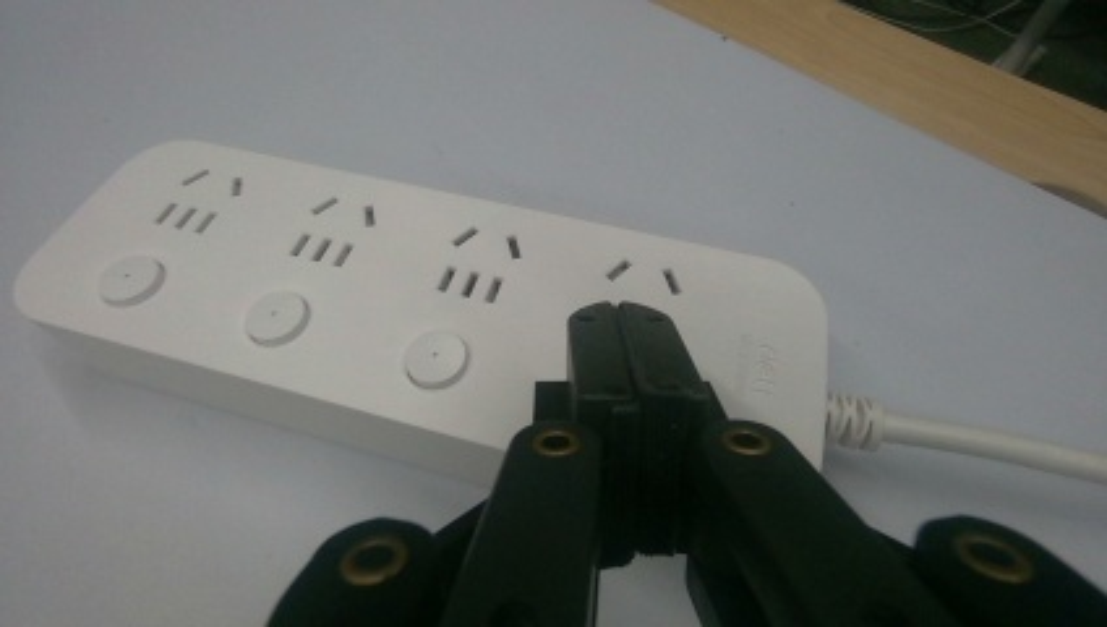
What are the camera-frame x, y, z coordinates of the round button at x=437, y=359, in centimetres? The axes are x right, y down, z forward. Answer: (-2.6, 1.1, 13.0)
What are the coordinates, in centimetres, of the power strip in a camera-centered frame with axes x right, y down, z forward? Answer: (-5.2, -0.2, 14.1)
